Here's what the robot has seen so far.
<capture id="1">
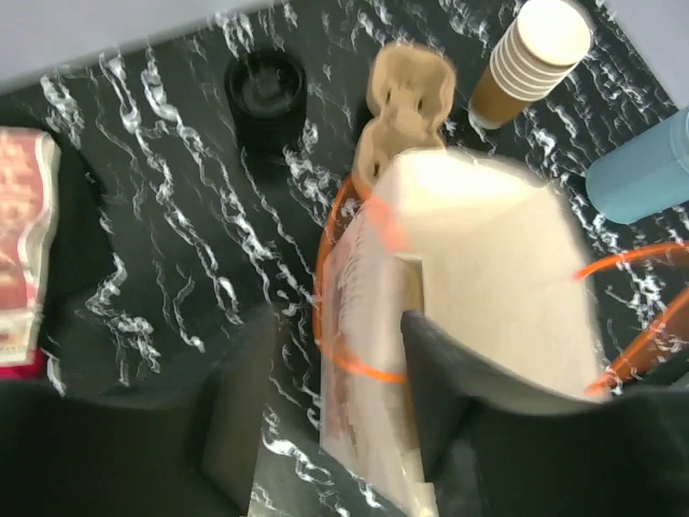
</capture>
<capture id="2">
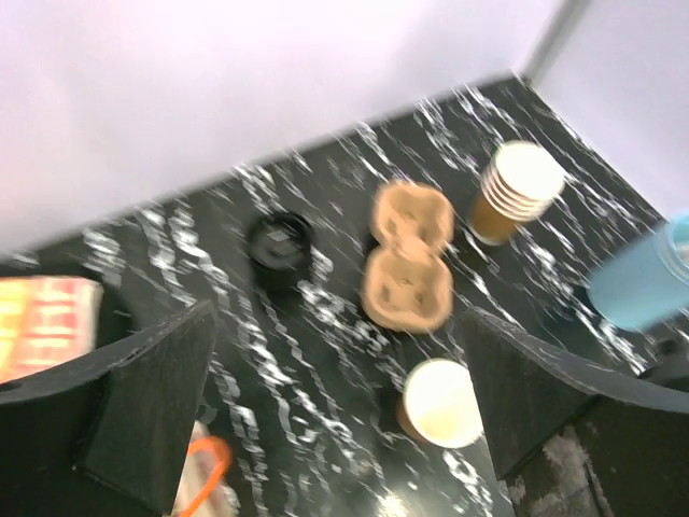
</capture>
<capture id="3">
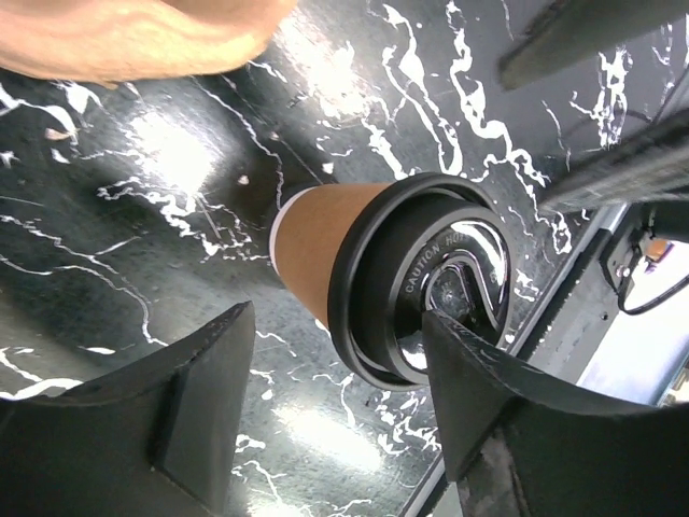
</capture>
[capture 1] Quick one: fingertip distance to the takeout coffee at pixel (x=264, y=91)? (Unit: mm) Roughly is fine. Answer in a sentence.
The Euclidean distance from the gripper fingertips to the takeout coffee at pixel (x=264, y=91) is 396 mm.
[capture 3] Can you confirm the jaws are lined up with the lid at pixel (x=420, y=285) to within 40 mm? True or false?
True
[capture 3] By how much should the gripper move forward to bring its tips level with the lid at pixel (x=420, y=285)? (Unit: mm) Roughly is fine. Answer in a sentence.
Counting only the direction the gripper points, the lid at pixel (x=420, y=285) is ahead of the jaw tips by 6 mm.
